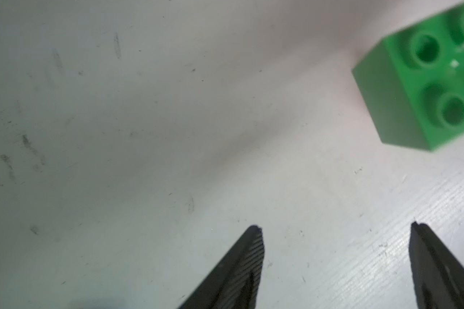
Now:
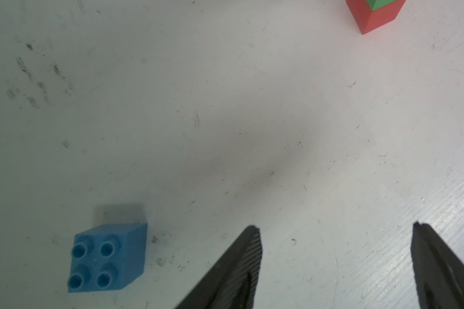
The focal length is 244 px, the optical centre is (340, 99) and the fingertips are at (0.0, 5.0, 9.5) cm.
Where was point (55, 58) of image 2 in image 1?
[24, 127]
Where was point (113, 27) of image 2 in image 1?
[97, 93]
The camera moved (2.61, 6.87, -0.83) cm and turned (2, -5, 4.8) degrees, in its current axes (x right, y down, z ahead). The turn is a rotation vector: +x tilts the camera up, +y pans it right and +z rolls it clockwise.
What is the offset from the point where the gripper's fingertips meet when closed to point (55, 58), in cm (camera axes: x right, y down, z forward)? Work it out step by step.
Match in image 1: (24, 127)
Lens distortion: small
With the camera's turn undone = (24, 127) rotated by (-2, 5, -4.8) degrees = (77, 156)
Shift in y = 156 - 58 = 98 px
Pixels from centre = 156 - 99 = 57 px
Depth = (focal length * move down - pixels from centre * move ahead) / shift = (244 * 6.87 - 57 * (-0.83)) / 98 = (1676.28 - (-47.31)) / 98 = 1723.59 / 98 = 17.6 cm
Right of the camera ≈ -20.6 cm
Down from the camera ≈ -2.8 cm
From the fingertips = (right, down, depth) - fingertips = (-20.6, -2.8, 17.6) - (0.0, 5.0, 9.5) = (-20.6, -7.8, 8.1) cm
Between the fingers? no
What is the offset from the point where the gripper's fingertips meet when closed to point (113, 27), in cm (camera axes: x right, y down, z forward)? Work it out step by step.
Match in image 1: (97, 93)
Lens distortion: small
With the camera's turn undone = (97, 93) rotated by (-2, 5, -4.8) degrees = (137, 120)
Shift in y = 120 - 27 = 93 px
Pixels from centre = 120 - 99 = 21 px
Depth = (focal length * move down - pixels from centre * move ahead) / shift = (244 * 6.87 - 21 * (-0.83)) / 93 = (1676.28 - (-17.43)) / 93 = 1693.71 / 93 = 18.2 cm
Right of the camera ≈ -17.0 cm
Down from the camera ≈ -5.1 cm
From the fingertips = (right, down, depth) - fingertips = (-17.0, -5.1, 18.2) - (0.0, 5.0, 9.5) = (-17.0, -10.1, 8.7) cm
Between the fingers? no
